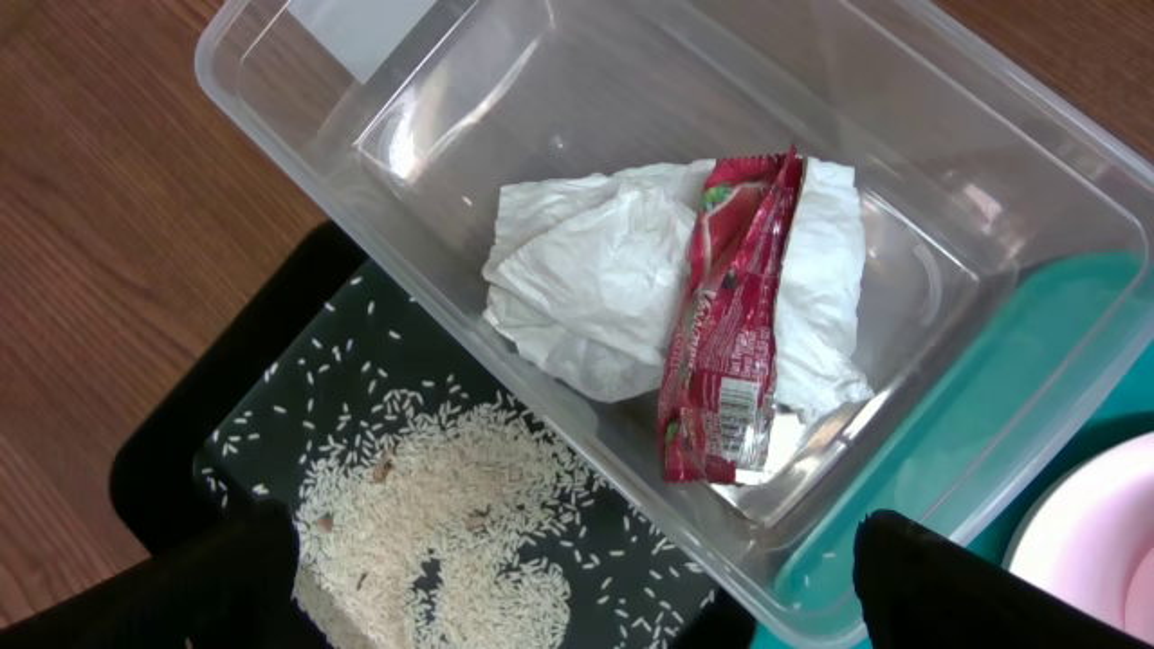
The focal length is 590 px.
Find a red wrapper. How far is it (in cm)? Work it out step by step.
Position in the image: (714, 406)
Opposite edges: (706, 479), (747, 159)
Span in pixels = sqrt((747 - 706)**2 + (479 - 159)**2) = 323 px
Physical span ~ 12.6 cm
Depth = focal length * physical span / span in pixels = 590 * 12.6 / 323 = 23.0 cm
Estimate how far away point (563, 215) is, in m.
0.253
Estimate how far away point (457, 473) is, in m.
0.298
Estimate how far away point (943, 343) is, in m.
0.270
